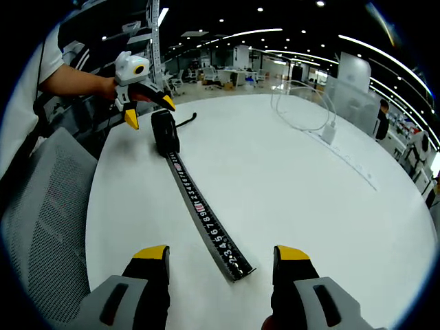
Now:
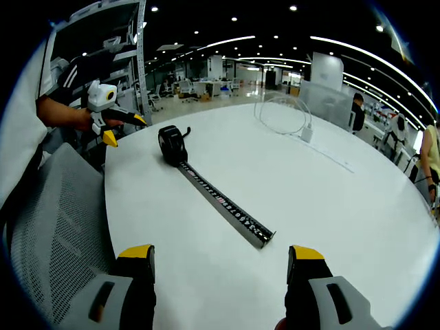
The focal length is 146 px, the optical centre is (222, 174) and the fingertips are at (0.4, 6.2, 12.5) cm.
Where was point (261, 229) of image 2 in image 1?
[239, 259]
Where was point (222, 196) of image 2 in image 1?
[203, 202]
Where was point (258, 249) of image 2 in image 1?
[230, 282]
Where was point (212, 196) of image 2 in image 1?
[191, 200]
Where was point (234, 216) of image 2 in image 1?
[208, 234]
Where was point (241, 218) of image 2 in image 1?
[217, 238]
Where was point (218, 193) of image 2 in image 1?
[199, 197]
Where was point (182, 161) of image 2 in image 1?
[172, 151]
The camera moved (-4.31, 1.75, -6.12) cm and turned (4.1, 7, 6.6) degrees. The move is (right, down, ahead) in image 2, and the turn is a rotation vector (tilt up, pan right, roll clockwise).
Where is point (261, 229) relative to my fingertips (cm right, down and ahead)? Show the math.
Same point in image 1: (239, 259)
Lens distortion: too large to triangulate
Depth by eye ~ 18.7 cm
Right of the camera ~ 5.5 cm
Down from the camera ~ 7.7 cm
From the fingertips = (right, down, depth) - fingertips = (5.5, 7.7, 18.7) - (0.4, 6.2, 12.5) = (5.1, 1.5, 6.2) cm
Would closing now pinch that exact spot? no
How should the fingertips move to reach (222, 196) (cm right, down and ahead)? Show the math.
Same point in image 1: (203, 202)
Lens distortion: small
Without the rotation = (203, 202) rotated by (-4.1, -7, -6.6) degrees = (188, 217)
Parallax in x = 188 - 222 = -34 px
Pixels from centre = 188 - 222 = -34 px
Depth = (focal length * move right - pixels from centre * move ahead) / parallax = (146 * (-4.31) - (-34) * (-6.12)) / (-34) = (-629.26 - 208.08) / (-34) = -837.34 / (-34) = 24.6 cm
Right of the camera = (x - centre x) * depth / focal length = (222 - 222) * 24.6 / 146 = 0.0 cm
Down from the camera = (y - centre y) * depth / focal length = (196 - 174) * 24.6 / 146 = 3.7 cm
From the fingertips = (right, down, depth) - fingertips = (0.0, 3.7, 24.6) - (0.4, 6.2, 12.5) = (-0.4, -2.5, 12.1) cm
Would closing now pinch that exact spot? no
